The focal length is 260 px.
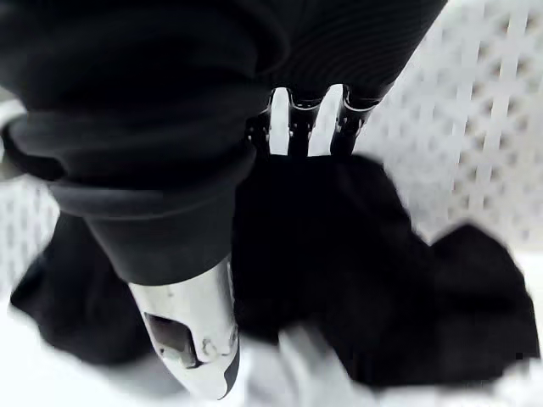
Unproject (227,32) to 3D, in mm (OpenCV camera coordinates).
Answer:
(-5, -26, 37)

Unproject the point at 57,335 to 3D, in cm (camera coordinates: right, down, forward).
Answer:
(-9.6, 5.7, 11.8)

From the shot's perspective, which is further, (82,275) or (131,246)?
(82,275)

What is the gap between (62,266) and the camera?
0.124 meters

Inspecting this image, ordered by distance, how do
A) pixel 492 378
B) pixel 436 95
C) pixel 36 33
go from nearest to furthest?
pixel 36 33 → pixel 492 378 → pixel 436 95

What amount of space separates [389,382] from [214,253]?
0.097 meters

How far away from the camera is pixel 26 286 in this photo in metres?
0.125

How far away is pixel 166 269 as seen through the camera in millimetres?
59

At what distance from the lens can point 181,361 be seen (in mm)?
68

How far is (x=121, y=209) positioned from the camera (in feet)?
0.162

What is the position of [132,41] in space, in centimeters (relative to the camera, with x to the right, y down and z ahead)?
(-1.7, -2.2, 3.3)

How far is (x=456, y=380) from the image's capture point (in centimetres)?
9.8

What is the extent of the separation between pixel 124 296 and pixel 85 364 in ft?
0.154

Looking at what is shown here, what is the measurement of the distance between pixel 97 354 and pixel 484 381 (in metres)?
0.166

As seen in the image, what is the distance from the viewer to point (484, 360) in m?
0.097

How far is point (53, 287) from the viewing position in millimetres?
123

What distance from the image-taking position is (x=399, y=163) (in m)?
0.154

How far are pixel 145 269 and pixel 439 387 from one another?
118 millimetres

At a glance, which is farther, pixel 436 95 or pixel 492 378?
pixel 436 95

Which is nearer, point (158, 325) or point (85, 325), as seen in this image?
point (158, 325)

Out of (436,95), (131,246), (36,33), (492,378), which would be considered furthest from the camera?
(436,95)

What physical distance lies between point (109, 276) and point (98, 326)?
23 millimetres
